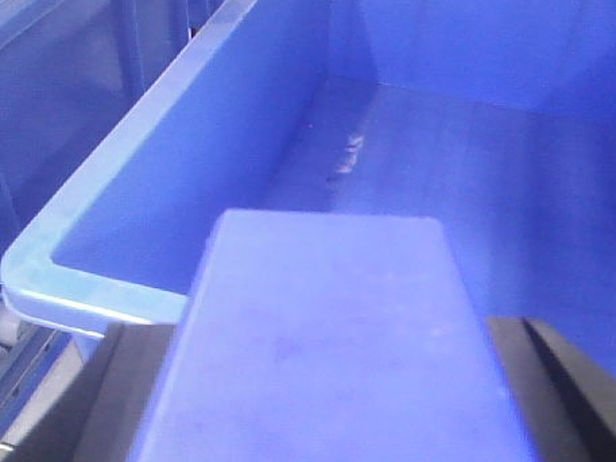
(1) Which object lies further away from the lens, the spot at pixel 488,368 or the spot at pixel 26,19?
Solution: The spot at pixel 26,19
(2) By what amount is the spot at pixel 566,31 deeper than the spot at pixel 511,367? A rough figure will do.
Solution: ~465 mm
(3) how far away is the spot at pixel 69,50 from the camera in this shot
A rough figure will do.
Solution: ~451 mm
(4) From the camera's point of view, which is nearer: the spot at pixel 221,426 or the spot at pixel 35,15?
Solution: The spot at pixel 221,426
